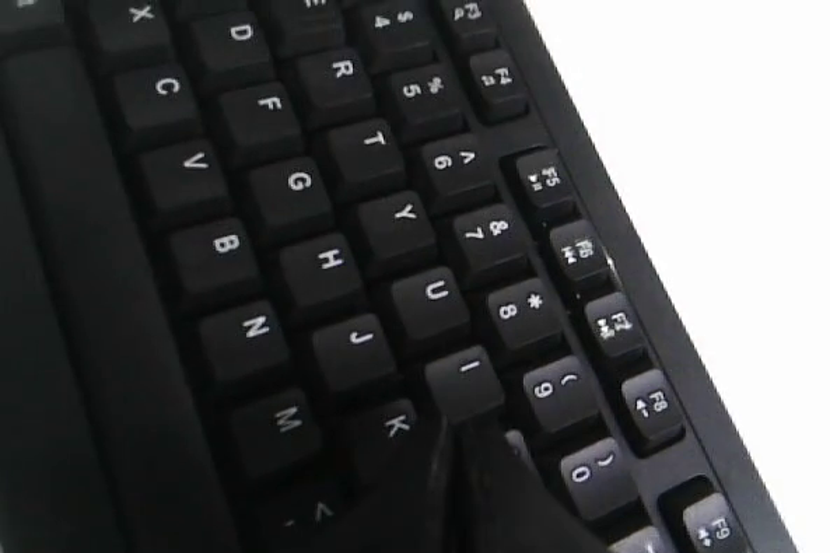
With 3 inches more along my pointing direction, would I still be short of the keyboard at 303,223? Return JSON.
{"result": false}
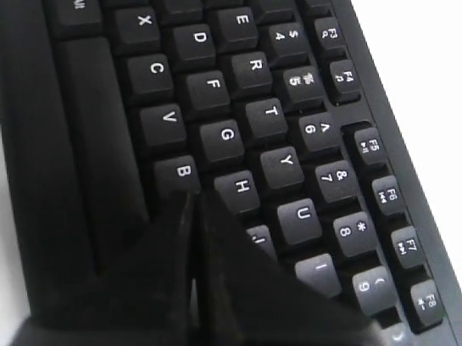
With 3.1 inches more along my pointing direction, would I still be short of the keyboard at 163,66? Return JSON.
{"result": false}
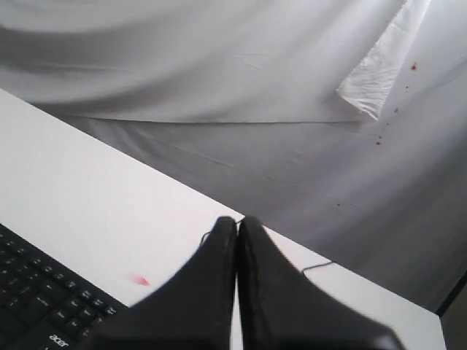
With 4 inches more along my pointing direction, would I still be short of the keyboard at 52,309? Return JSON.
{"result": true}
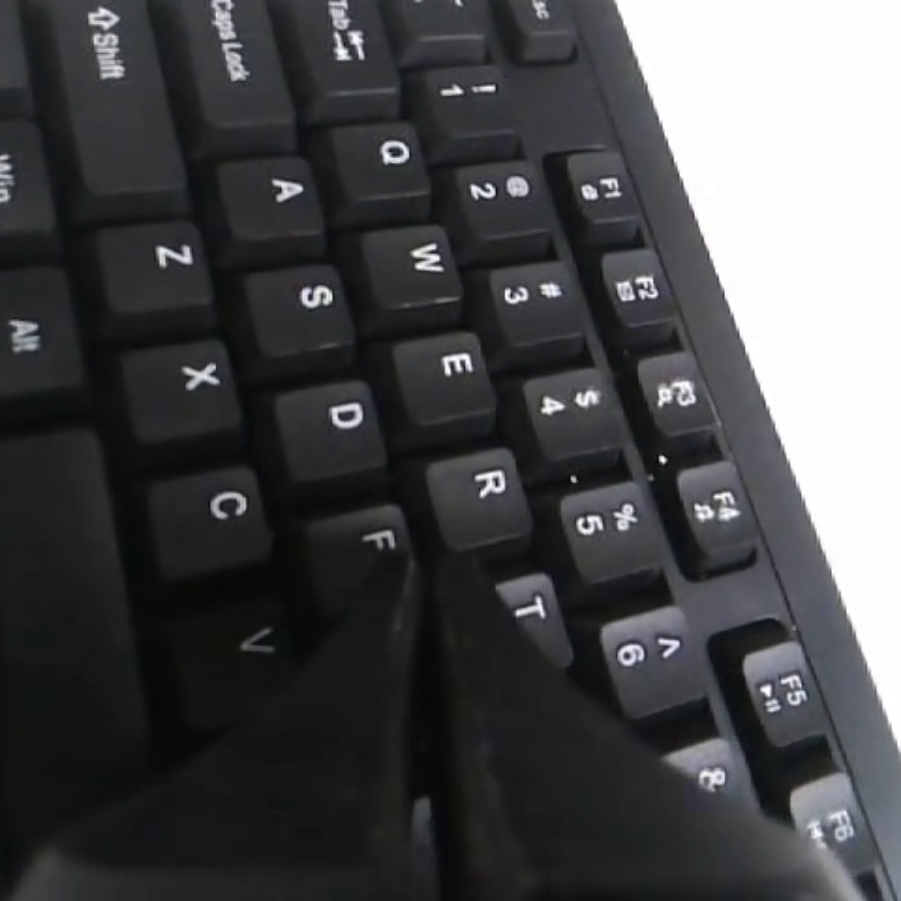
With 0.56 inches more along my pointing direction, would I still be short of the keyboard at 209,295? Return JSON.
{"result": true}
